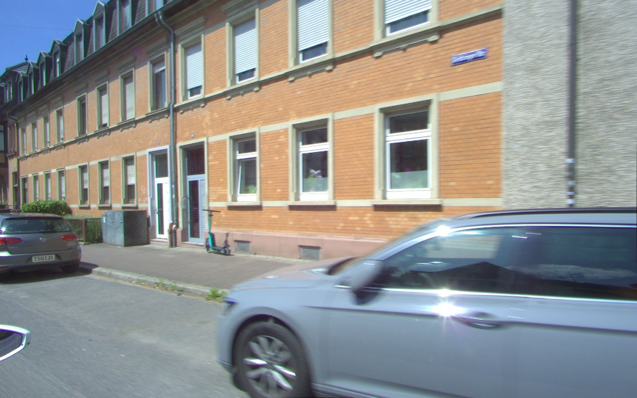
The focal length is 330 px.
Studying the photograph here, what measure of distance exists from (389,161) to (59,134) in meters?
20.1

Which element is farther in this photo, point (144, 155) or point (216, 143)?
point (144, 155)

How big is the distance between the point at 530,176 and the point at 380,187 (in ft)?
8.89

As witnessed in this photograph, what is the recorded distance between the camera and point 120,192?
45.7ft

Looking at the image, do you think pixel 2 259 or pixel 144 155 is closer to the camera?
pixel 2 259

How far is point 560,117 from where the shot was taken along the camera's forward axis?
524 cm

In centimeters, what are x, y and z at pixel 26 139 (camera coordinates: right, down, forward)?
(-2045, -440, 2273)

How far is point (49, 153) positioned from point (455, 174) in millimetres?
22948

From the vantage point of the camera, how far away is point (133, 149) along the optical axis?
13.2m

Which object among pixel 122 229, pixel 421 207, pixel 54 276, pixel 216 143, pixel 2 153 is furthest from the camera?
pixel 2 153

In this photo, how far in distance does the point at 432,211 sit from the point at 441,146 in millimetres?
1210

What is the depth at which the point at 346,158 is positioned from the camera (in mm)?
7464

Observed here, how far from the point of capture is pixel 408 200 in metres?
6.88

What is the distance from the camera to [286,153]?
8.48 meters

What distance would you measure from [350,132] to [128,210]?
10.6 m

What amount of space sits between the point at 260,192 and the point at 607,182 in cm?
727

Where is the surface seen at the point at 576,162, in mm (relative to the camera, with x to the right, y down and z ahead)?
(4004, -634, 5063)

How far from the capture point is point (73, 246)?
7.68m

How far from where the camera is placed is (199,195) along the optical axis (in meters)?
11.7

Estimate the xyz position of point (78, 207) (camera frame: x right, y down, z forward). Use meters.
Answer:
(-12.41, 0.13, 16.80)

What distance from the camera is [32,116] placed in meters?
21.0

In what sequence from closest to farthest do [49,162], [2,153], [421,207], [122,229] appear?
[421,207] < [122,229] < [49,162] < [2,153]

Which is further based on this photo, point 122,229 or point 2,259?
point 122,229
